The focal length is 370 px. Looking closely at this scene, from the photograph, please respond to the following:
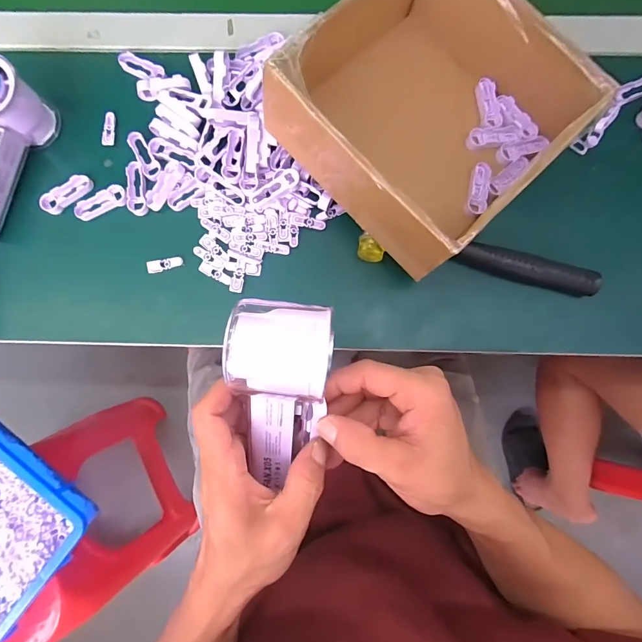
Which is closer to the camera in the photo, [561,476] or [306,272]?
[306,272]

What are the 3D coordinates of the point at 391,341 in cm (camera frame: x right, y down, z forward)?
(6.5, 1.9, 34.5)

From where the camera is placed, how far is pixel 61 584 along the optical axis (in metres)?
0.558

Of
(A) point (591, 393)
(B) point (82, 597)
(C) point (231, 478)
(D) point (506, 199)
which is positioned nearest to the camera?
(C) point (231, 478)

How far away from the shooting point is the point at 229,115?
13.58 inches

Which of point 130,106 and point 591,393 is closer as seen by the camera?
point 130,106

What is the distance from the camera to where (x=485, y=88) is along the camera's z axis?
35.3cm

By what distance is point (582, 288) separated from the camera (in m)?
0.341

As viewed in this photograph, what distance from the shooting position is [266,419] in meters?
0.238

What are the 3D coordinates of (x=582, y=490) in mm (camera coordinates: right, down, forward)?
(558, 364, 806)

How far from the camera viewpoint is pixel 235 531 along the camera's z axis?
8.55 inches

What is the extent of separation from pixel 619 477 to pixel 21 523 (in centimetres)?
113.7

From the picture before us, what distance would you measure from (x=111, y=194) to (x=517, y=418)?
100.2 centimetres

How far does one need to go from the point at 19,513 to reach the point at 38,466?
0.276 ft

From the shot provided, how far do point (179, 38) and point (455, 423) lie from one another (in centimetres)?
45.3

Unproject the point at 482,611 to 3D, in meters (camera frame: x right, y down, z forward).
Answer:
(0.126, 0.228, 0.291)

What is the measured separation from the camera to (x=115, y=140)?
1.182ft

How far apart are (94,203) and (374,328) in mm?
296

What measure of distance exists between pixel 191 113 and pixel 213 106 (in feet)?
0.073

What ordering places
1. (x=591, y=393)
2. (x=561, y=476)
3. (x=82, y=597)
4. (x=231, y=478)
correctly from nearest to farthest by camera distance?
(x=231, y=478) < (x=82, y=597) < (x=591, y=393) < (x=561, y=476)

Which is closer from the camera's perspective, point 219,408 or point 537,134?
point 219,408

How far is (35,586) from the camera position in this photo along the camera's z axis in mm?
482

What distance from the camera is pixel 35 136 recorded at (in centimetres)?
34.9
